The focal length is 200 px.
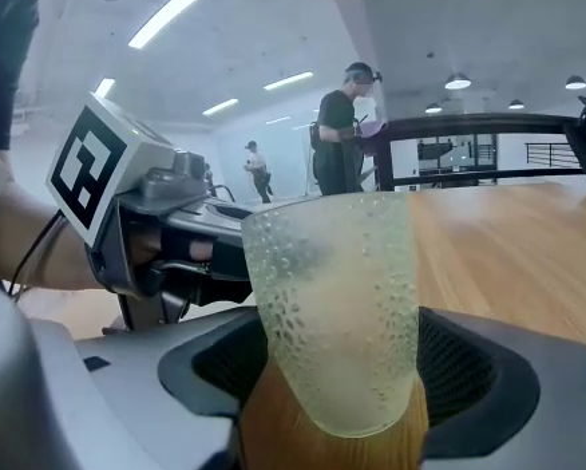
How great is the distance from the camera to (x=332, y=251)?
66mm

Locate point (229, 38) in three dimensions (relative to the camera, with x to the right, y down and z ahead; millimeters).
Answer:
(-1383, -3453, 2718)

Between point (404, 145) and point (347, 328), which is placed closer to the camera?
point (347, 328)

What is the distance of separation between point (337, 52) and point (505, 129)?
462.6cm

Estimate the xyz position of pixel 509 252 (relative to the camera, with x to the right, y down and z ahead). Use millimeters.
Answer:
(263, 31, 162)

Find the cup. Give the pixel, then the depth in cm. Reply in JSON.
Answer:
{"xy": [333, 309], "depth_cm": 6.9}

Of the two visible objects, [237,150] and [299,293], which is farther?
[237,150]

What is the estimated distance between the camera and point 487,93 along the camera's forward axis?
3.107 meters

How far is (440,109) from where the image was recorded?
13.336 ft

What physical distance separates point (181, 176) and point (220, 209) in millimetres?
36

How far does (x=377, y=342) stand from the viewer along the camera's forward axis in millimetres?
69

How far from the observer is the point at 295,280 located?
7.2 cm

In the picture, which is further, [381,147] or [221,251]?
[381,147]

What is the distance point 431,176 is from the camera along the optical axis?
24.96 inches

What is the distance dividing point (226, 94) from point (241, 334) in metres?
6.372

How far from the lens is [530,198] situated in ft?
0.895

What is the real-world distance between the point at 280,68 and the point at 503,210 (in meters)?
5.398

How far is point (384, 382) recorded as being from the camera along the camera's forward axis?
7.2 centimetres
